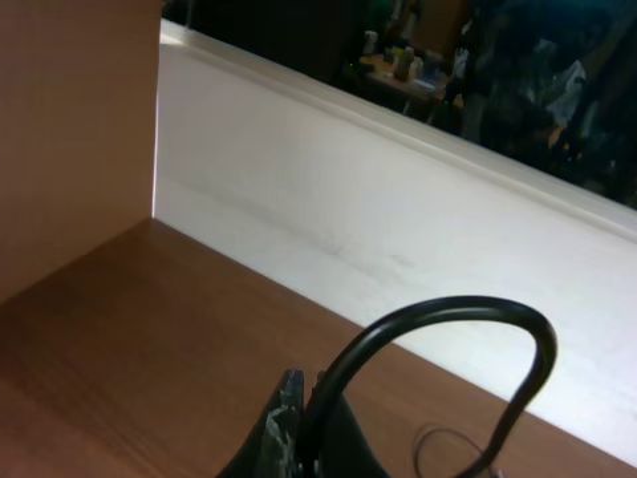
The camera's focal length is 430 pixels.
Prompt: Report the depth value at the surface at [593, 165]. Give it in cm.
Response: ~250.7 cm

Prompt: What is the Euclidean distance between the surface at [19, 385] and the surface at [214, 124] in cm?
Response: ~50.1 cm

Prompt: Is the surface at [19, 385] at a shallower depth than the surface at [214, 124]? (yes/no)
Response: yes

